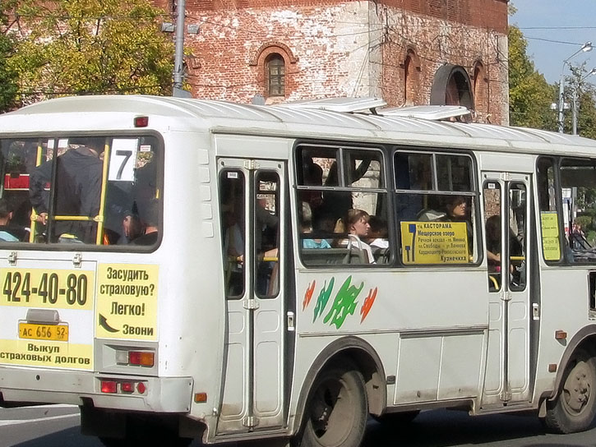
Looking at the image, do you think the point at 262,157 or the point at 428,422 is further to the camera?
the point at 428,422

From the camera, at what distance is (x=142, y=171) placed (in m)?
9.01

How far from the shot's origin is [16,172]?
9.59 meters

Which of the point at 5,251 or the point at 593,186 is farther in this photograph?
the point at 593,186

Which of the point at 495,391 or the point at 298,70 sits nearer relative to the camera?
the point at 495,391

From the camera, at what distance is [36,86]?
1749 inches

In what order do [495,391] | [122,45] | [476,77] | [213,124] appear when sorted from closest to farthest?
[213,124]
[495,391]
[122,45]
[476,77]

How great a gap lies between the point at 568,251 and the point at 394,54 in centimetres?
3431

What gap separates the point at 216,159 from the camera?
913cm

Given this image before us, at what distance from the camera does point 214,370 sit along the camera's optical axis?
8849 mm

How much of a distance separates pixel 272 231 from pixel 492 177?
275 cm

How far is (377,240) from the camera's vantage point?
408 inches

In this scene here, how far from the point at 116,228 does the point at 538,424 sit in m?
5.69

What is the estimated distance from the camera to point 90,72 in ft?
138

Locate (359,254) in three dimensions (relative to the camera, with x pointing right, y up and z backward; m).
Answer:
(0.45, -0.23, -10.21)

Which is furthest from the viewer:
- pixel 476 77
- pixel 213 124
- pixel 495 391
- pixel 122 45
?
pixel 476 77

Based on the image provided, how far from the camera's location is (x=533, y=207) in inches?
471

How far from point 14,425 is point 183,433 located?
386 cm

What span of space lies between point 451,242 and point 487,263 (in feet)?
1.57

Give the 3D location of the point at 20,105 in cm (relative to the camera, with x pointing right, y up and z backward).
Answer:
(-928, 394, -4600)

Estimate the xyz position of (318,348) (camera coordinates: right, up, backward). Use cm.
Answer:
(14, -88, -970)

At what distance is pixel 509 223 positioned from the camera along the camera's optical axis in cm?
1164

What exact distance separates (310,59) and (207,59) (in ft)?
12.8
